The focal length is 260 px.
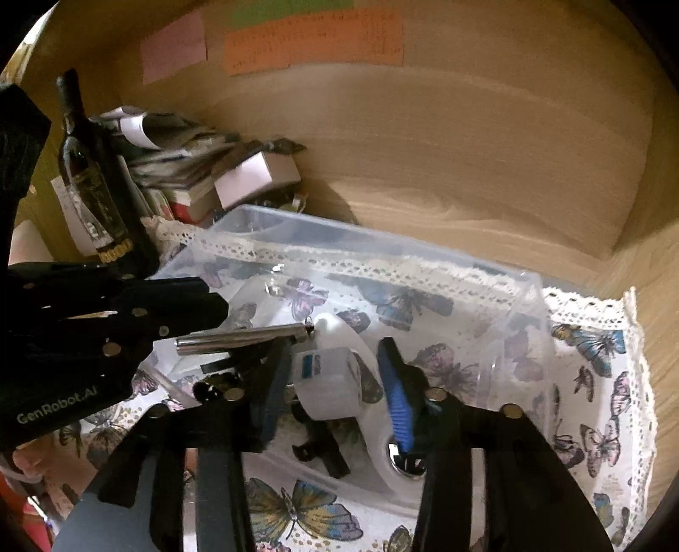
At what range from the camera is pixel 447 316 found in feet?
0.703

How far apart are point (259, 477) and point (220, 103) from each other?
385mm

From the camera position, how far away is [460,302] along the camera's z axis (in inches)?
8.79

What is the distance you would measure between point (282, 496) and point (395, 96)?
1.103 feet

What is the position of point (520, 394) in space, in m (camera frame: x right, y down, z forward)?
(0.146, 0.088, 0.153)

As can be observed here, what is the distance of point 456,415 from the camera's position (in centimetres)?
6.4

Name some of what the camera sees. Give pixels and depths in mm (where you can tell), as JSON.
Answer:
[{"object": "clear plastic bin", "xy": [382, 241]}, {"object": "dark bottle", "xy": [85, 169]}, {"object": "silver metal pen", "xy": [241, 335], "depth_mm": 160}, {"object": "white adapter cube", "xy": [329, 382], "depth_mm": 119}]

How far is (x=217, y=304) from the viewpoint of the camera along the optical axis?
120mm

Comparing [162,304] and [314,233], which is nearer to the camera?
[162,304]

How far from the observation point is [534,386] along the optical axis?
6.06 inches

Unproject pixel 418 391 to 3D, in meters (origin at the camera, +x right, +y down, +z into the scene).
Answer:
(0.027, 0.035, 0.076)

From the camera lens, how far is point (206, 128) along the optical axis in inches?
10.76

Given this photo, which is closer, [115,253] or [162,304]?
[162,304]

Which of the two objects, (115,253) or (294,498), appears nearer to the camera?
(294,498)

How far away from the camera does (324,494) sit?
11.8 cm

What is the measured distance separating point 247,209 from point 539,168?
29.9 centimetres

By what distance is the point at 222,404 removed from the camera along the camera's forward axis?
0.071 meters
